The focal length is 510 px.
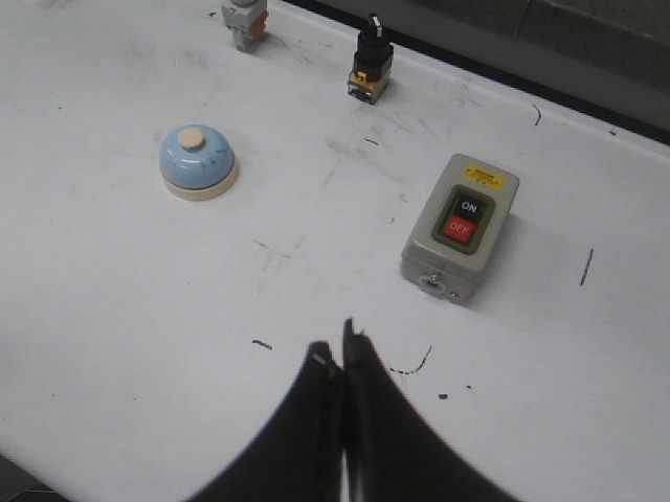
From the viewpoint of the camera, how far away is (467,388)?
1.170 feet

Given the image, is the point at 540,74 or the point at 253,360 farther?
the point at 540,74

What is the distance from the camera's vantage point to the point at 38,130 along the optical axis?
456mm

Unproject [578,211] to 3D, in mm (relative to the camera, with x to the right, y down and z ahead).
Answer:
(208, -23, 438)

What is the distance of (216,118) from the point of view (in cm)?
47.4

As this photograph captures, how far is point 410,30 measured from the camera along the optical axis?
527 millimetres

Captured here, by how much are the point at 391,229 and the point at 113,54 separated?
0.33 metres

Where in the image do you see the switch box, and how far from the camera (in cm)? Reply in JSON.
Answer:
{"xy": [461, 226], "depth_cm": 36.0}

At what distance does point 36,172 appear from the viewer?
1.421 feet

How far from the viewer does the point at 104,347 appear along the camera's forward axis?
0.36 m

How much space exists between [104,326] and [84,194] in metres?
0.12

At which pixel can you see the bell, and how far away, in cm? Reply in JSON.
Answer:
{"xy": [197, 161], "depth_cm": 40.4}

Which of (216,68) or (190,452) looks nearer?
(190,452)

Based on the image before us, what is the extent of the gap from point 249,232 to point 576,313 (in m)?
0.26

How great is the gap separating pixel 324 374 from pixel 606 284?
0.38 m

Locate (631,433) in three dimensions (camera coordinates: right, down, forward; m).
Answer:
(0.200, 0.130, 0.346)

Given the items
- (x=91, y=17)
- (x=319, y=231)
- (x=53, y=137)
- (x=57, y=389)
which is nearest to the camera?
(x=57, y=389)

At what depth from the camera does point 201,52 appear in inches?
20.34

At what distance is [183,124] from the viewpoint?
0.47 meters
